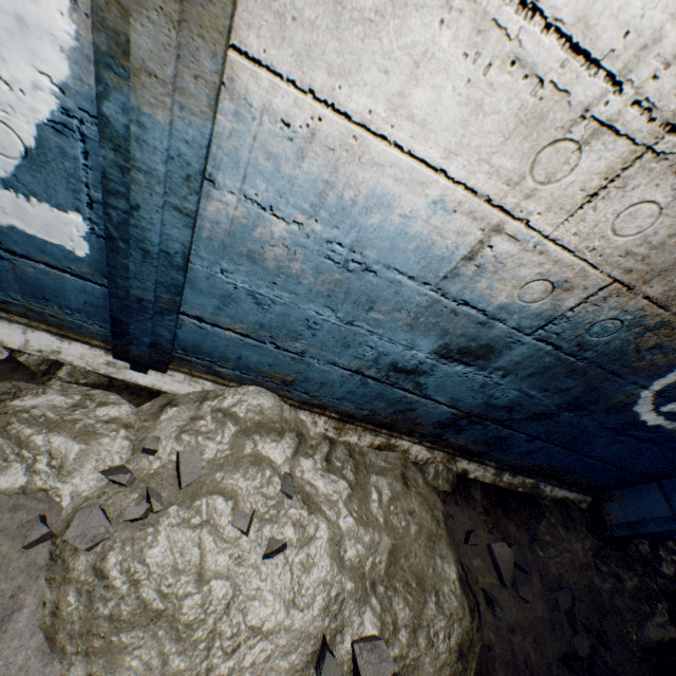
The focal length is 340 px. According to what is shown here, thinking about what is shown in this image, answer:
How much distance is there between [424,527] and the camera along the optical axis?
1.97 metres

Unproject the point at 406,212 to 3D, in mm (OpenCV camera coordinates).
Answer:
(202, -371, 1003)

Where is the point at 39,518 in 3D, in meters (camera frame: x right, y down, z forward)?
(-1.17, 0.71, 1.33)

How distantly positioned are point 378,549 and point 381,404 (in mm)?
770

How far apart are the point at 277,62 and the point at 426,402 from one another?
1588mm

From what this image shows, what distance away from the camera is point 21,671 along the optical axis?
113 cm

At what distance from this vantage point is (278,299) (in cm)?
133

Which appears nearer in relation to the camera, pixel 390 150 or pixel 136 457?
pixel 390 150

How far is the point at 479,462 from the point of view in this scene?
2.38 m

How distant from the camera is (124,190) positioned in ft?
3.23

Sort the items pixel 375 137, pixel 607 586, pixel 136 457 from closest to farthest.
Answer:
pixel 375 137
pixel 136 457
pixel 607 586

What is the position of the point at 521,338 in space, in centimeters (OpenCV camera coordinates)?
(75, 0, 138)

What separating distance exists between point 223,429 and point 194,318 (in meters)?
0.63

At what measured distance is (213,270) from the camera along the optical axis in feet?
4.08

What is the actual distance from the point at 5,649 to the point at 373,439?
5.70ft

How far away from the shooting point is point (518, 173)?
892 millimetres

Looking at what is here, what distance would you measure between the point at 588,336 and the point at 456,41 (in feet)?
3.80

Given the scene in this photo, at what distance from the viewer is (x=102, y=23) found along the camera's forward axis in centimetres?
70

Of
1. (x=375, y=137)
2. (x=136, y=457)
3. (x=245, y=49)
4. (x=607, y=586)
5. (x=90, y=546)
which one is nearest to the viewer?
(x=245, y=49)

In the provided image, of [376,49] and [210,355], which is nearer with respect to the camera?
[376,49]

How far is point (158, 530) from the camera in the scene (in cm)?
137

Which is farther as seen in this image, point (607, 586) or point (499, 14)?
point (607, 586)

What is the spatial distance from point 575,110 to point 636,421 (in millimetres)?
1775
